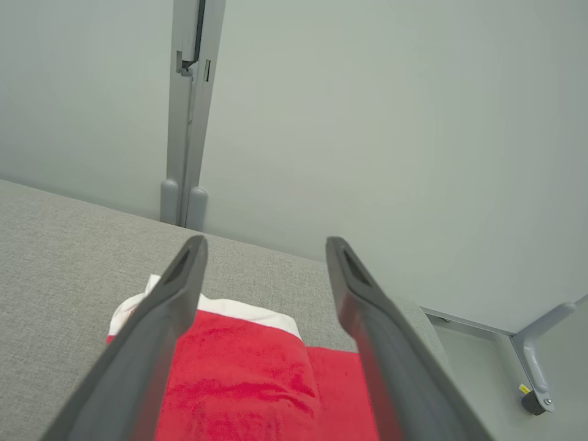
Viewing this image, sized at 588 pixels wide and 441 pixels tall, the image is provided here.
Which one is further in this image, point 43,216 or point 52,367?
point 43,216

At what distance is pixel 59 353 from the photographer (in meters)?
0.205

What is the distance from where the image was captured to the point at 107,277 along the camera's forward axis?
10.36 inches

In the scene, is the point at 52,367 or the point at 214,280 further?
the point at 214,280

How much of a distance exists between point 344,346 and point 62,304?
0.253m

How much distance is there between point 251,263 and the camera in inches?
12.96

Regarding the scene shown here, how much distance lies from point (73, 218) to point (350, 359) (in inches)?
12.69

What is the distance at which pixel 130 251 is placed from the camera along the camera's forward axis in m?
0.295

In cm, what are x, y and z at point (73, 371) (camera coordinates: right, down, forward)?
(-16.2, 11.2, 20.1)

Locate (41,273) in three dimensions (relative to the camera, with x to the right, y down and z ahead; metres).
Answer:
(-0.230, 0.049, 0.246)

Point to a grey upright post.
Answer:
[187,110]

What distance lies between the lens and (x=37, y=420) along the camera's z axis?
174 millimetres

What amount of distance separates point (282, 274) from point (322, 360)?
3.97 inches

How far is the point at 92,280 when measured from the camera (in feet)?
0.842

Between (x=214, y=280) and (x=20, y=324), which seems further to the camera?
(x=214, y=280)

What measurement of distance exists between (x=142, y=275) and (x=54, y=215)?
0.136 m

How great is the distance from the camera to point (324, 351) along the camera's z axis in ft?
0.876

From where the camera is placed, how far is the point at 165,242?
32.1cm

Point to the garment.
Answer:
(237, 380)
